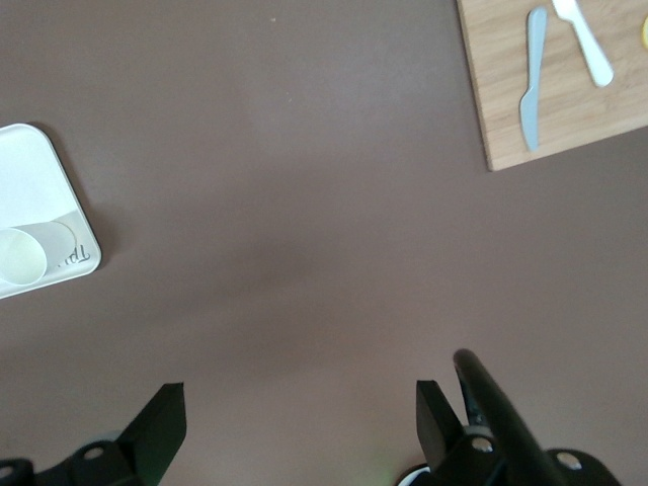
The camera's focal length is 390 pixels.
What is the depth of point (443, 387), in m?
0.65
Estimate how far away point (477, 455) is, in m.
0.10
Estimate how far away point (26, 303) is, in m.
0.59
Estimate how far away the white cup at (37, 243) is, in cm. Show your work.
Physical span ≈ 7.5 cm
Opposite edges: (37, 224), (37, 280)
Span in the image = 280 - 224 = 56 px
Distance from the camera = focal length · physical span / span in the image = 390 · 7.5 / 56 = 52.2 cm
